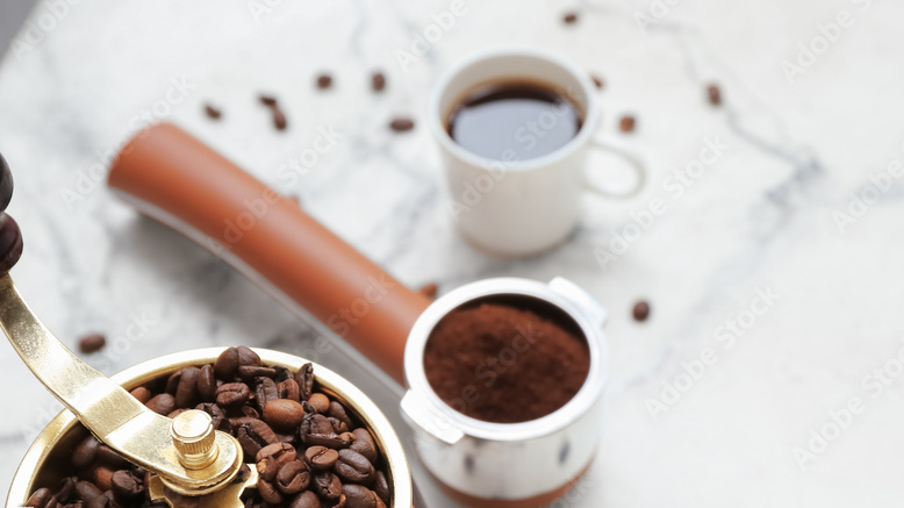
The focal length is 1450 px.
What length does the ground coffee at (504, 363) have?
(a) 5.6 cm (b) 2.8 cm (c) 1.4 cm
a
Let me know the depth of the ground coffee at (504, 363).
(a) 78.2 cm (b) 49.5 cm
b
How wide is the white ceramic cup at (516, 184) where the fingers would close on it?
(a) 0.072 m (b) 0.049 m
a
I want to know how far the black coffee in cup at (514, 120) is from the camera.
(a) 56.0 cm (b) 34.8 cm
a
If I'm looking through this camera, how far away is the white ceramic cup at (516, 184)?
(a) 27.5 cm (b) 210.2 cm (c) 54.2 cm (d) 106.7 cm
c
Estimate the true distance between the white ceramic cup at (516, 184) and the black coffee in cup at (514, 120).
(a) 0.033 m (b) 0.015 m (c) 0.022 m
a
